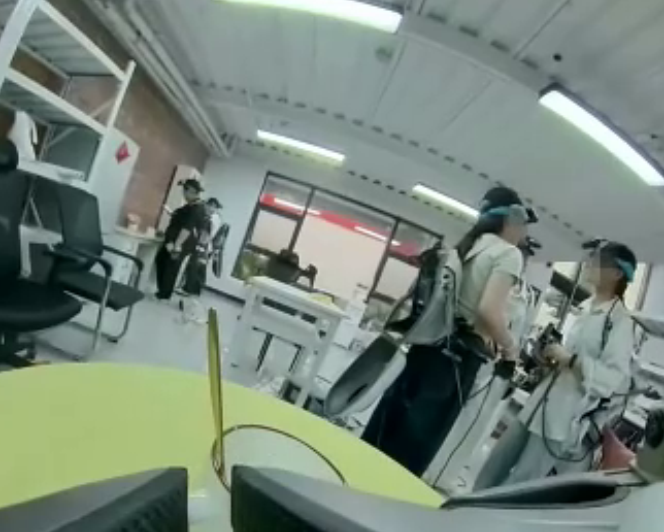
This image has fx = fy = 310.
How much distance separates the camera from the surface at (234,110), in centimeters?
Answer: About 463.6 centimeters
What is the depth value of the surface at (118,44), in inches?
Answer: About 94.6 inches
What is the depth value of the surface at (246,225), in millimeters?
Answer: About 5073 millimeters
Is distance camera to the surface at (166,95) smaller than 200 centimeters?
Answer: No
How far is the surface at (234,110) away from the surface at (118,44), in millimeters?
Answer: About 2294 millimeters
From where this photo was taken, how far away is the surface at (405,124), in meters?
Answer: About 3.971 meters
